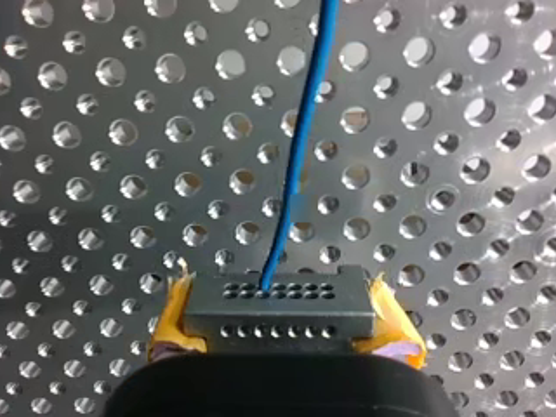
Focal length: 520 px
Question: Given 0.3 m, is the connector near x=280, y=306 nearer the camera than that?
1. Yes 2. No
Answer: 1

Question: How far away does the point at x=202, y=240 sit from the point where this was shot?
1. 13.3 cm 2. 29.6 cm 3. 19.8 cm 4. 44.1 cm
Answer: 3

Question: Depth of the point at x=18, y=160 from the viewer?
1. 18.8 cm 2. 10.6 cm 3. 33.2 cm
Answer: 1

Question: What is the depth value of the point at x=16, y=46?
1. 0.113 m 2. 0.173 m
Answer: 2

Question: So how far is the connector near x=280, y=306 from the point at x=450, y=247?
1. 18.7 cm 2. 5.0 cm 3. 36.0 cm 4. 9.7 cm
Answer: 4

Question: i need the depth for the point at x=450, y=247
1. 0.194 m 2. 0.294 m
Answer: 1

